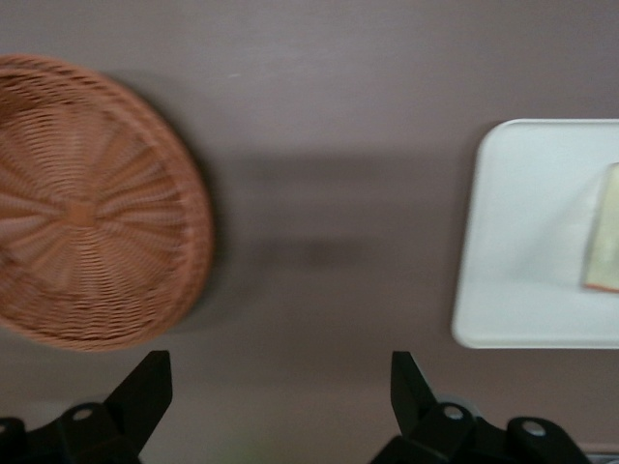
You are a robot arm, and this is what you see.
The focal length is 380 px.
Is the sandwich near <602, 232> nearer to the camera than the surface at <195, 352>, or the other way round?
The sandwich near <602, 232>
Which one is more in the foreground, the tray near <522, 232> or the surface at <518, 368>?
The tray near <522, 232>
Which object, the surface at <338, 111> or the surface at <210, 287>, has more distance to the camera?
The surface at <210, 287>
